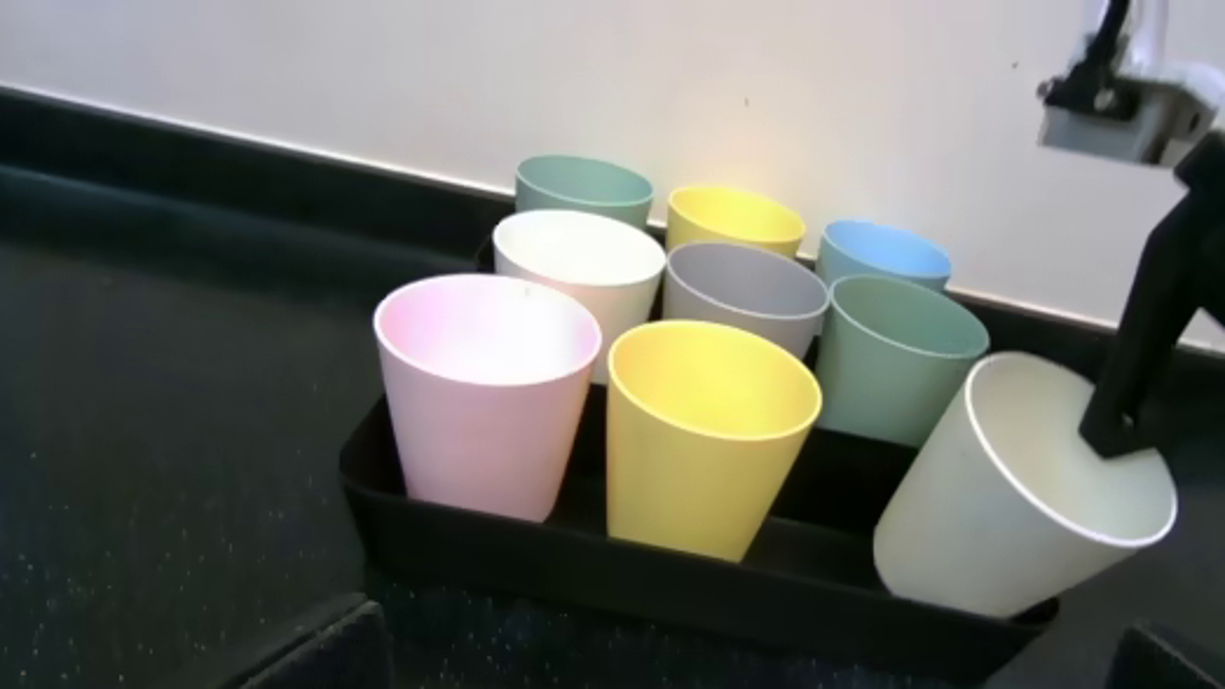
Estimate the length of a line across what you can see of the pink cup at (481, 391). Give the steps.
Physical size ≈ 6.6 cm
Opposite edges: (382, 372), (582, 411)
Size in the image = √((582 - 382)² + (411 - 372)²) = 204 px
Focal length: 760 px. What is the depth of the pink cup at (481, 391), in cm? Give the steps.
Depth = focal length · physical size / size in the image = 760 · 6.6 / 204 = 24.6 cm
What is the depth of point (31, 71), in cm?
44.7
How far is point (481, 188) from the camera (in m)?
0.469
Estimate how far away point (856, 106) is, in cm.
44.0
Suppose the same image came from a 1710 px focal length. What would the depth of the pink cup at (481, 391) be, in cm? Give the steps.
Depth = focal length · physical size / size in the image = 1710 · 6.6 / 204 = 55.3 cm
